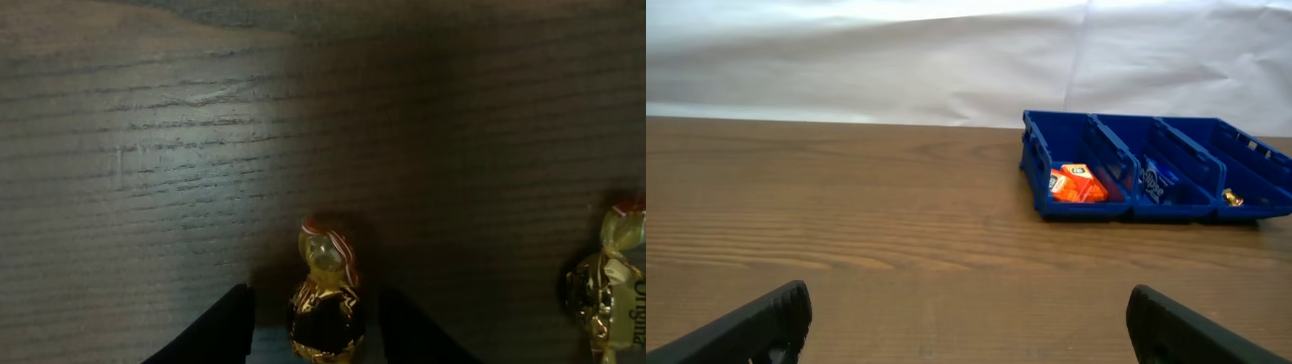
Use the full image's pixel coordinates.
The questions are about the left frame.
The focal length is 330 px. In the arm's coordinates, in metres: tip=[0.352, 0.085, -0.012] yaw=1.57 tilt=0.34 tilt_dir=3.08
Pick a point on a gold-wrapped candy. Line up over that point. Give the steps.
Gold-wrapped candy: at (605, 289)
Going straight down, the gripper lands at: (322, 286)
Error right in the image: about 0.078 m
Error up in the image: about 0.005 m
Image right, in the arm's axes = (cos(yaw), sin(yaw)) = (cos(1.57), sin(1.57)) = (0.001, 1.000)
Image up, in the arm's axes = (-sin(yaw), cos(yaw)) = (-1.000, 0.001)
Move = error right * image right + error up * image up = 0.078 * (0.001, 1.000) + 0.005 * (-1.000, 0.001) = (-0.005, 0.078) m
Target = tip + move = (0.352, 0.085) + (-0.005, 0.078) = (0.347, 0.163) m
Distance to move = sqrt((-0.005)^2 + 0.078^2) = 0.078 m
Lined up to begin with (within 0.02 m)? 0.078 >= 0.02, so no
